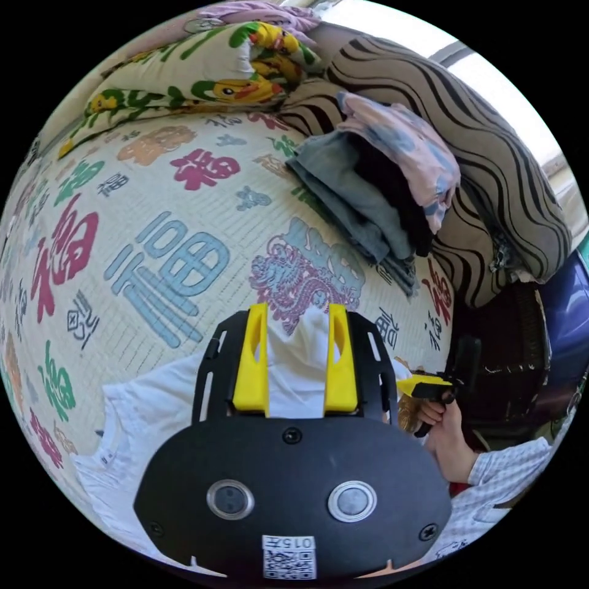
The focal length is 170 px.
### Looking at this photo, is the spot at (416, 342) or the spot at (424, 272) farther from where the picture was taken?
the spot at (424, 272)

### Looking at this photo, what's the depth of the spot at (379, 218)?
It's 284 mm away.

### What distance is there between the spot at (256, 215) and the spot at (424, 272)?
Somewhere around 499 mm.

### Given the spot at (421, 249) and the spot at (256, 215), return the one farther from the camera.
The spot at (421, 249) is deeper.

### Depth estimate for the spot at (353, 275), please.
Looks like 306 mm.

### Tell me if the spot at (421, 322) is nearer to the camera than 800 mm.
yep

